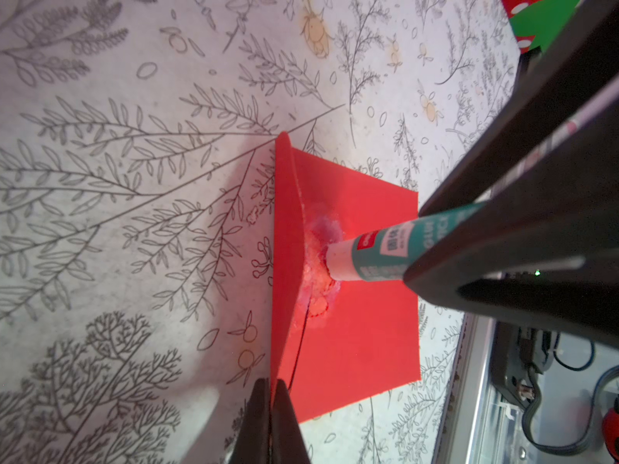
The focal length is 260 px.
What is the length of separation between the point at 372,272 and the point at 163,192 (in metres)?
0.076

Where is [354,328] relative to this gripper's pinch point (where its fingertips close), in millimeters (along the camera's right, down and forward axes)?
(33, -9, 37)

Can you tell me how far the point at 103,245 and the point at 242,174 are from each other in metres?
0.052

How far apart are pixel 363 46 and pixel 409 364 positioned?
0.172 meters

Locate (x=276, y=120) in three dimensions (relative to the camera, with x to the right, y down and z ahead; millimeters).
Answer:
(-15, -45, 112)

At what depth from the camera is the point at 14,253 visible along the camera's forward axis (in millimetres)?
57

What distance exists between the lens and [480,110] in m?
0.251

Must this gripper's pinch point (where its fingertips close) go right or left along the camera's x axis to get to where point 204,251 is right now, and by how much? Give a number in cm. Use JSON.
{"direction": "left", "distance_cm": 2.6}

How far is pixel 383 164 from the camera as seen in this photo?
158mm

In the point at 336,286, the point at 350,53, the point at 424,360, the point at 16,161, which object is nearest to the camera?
the point at 16,161

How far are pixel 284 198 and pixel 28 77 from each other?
82 mm

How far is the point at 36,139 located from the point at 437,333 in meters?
0.214

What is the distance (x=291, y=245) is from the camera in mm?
98

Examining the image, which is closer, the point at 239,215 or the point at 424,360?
the point at 239,215

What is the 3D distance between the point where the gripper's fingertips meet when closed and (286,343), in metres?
0.015

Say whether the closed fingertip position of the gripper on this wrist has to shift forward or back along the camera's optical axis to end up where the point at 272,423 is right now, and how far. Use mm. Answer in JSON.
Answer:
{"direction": "back", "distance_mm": 22}

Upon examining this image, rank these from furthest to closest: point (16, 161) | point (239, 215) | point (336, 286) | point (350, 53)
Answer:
point (350, 53)
point (336, 286)
point (239, 215)
point (16, 161)

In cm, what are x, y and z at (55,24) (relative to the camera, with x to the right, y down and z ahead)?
(-7.3, -5.6, 6.7)

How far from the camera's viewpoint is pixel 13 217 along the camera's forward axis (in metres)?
0.058

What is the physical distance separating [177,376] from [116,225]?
0.163ft

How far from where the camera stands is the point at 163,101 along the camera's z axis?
0.084m

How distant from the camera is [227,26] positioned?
0.102m

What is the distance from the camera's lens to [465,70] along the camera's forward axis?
9.39 inches

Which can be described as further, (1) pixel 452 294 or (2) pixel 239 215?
(2) pixel 239 215

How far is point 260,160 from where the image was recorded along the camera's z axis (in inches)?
4.18

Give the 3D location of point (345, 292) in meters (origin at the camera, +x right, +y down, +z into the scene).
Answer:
(0.016, 0.028, 0.128)

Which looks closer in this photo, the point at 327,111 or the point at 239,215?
the point at 239,215
